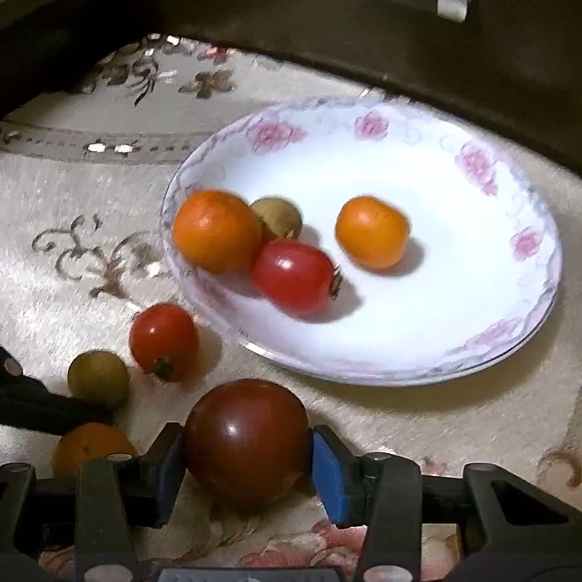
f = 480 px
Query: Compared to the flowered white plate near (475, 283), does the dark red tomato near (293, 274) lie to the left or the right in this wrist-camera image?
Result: Left.
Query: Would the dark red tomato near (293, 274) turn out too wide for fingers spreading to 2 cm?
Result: Yes.
